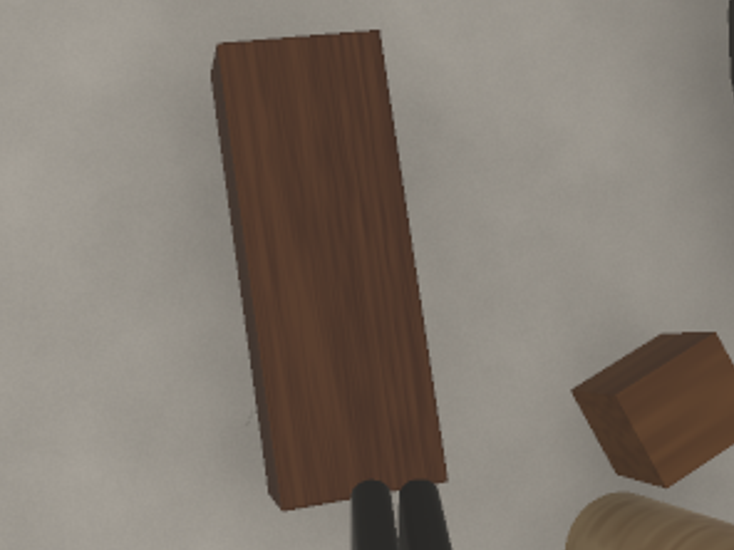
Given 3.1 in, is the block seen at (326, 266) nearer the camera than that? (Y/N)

N

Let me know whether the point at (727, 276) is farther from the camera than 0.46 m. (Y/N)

N

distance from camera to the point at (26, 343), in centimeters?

19.5 cm

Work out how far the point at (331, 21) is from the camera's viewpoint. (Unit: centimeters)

21.9 cm

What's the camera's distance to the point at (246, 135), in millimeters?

187 mm

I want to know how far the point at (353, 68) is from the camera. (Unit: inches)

7.6 in

